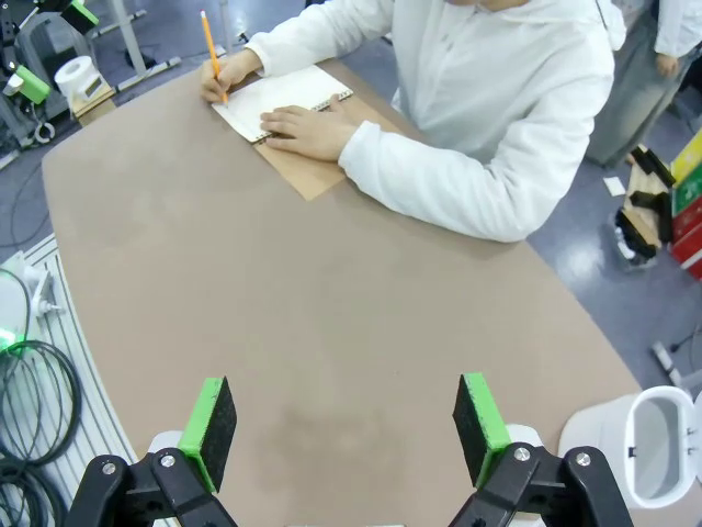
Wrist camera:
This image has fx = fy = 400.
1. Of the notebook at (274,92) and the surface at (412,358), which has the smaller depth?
The surface at (412,358) is nearer the lens.
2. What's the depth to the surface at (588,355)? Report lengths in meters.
0.480 m from the camera.
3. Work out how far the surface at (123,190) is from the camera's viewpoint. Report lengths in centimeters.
54.4 cm, roughly.
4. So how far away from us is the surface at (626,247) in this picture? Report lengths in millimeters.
Maybe 1526 mm.
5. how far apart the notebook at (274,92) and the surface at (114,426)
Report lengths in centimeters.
It comes to 62.0 cm.
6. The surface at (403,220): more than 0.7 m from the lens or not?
no
